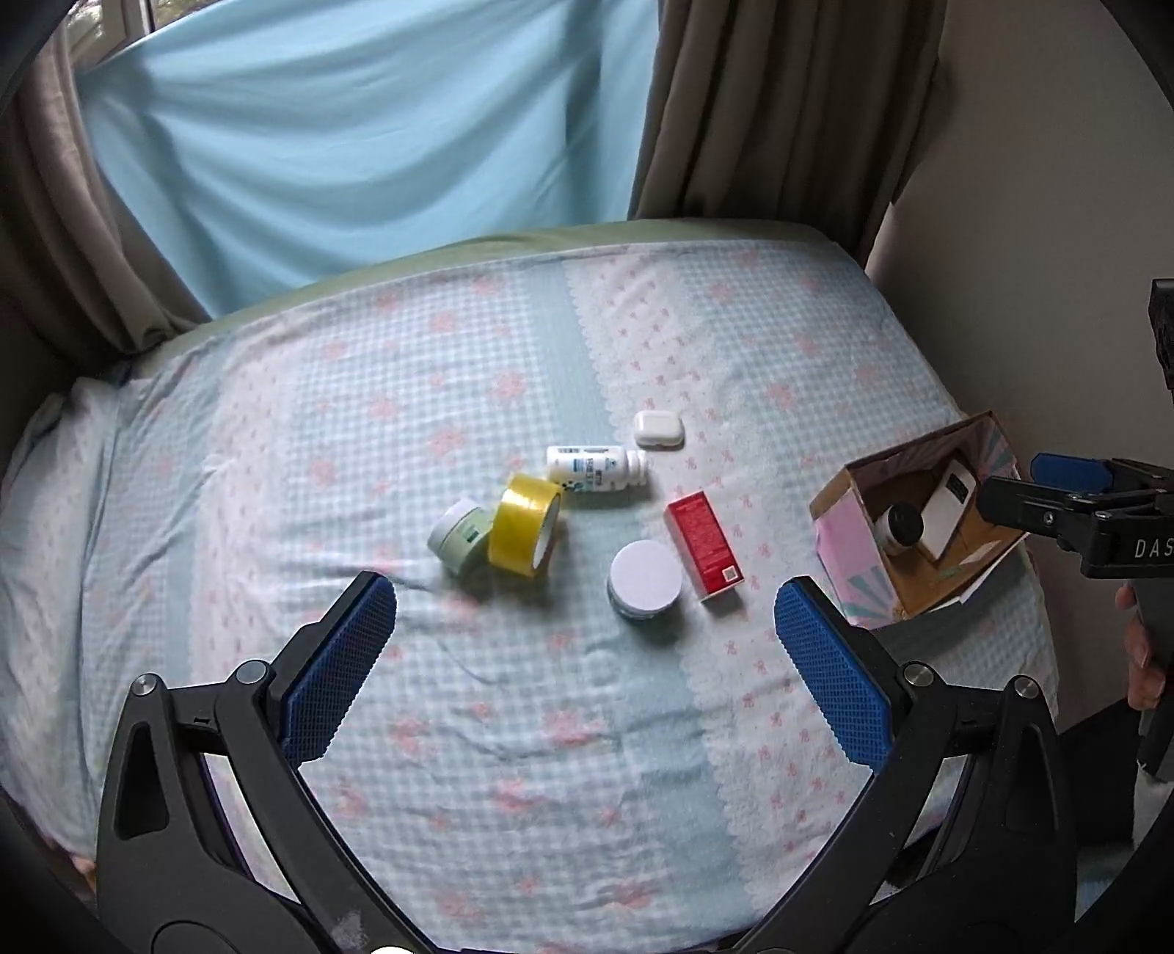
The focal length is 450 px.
Q1. Is the white vitamin bottle too big across to fit between gripper fingers set to 22 mm? Answer yes or no.
A1. Yes.

Q2. Down or up in the picture: which way must the white vitamin bottle go to end up at the light blue checked cover near (544,773)?
A2. Down.

Q3. Up or down: where is the yellow tape roll in the image relative to the light blue checked cover near (544,773)?
A3. Up.

